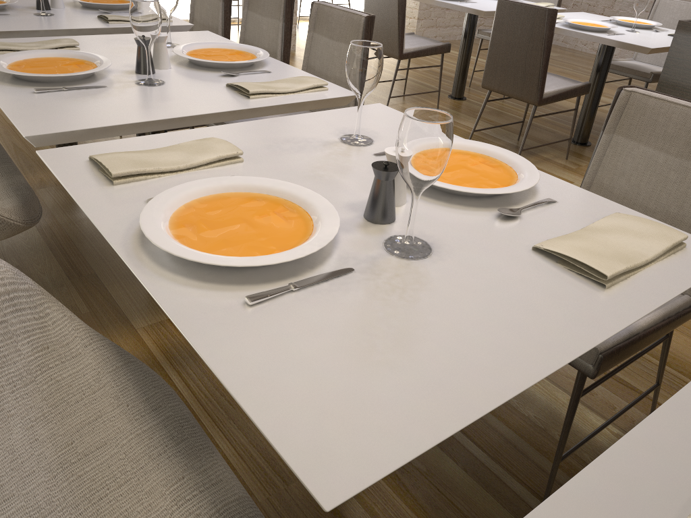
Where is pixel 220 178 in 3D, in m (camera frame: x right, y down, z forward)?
(-0.23, -0.10, 1.10)

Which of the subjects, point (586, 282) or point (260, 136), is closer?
point (586, 282)

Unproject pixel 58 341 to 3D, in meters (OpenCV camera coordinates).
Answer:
(-0.51, 0.19, 1.05)

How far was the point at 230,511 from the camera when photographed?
31.9 inches

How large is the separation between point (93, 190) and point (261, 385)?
0.60 m

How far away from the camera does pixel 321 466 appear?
59cm

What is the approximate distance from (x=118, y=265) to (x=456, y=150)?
4.74 ft

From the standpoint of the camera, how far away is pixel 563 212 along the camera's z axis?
1.18 metres

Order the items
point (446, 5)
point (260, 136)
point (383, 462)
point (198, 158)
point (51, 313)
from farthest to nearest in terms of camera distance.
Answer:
1. point (446, 5)
2. point (260, 136)
3. point (198, 158)
4. point (51, 313)
5. point (383, 462)

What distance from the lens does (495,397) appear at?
27.5 inches

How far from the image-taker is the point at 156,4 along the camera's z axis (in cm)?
162

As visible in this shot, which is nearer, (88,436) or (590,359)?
(88,436)

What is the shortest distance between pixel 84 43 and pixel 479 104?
3.31 m

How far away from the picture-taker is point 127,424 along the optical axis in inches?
37.0

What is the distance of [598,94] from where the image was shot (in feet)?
12.8

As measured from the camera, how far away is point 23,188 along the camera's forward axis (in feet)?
5.26

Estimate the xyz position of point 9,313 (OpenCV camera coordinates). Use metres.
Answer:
(-0.58, 0.14, 1.04)

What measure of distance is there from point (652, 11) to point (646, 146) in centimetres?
344

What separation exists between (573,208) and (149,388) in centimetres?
87

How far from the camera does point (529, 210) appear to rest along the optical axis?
3.86 ft

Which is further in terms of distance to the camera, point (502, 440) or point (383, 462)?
point (502, 440)

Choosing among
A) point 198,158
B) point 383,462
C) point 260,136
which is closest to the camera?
point 383,462

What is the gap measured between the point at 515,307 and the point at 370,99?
153 inches
